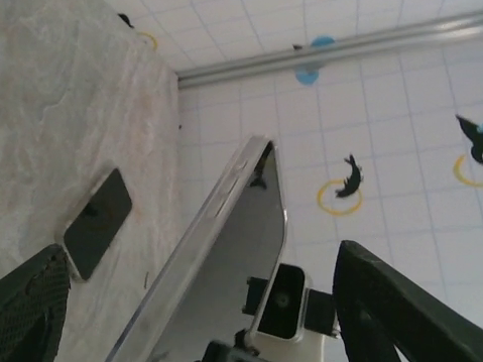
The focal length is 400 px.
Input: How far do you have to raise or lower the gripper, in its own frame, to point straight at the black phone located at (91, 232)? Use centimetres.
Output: 25.0 cm down
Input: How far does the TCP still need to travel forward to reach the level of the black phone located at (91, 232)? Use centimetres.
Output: 28.5 cm
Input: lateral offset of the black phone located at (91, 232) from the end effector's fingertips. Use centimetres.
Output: 12.7 cm left
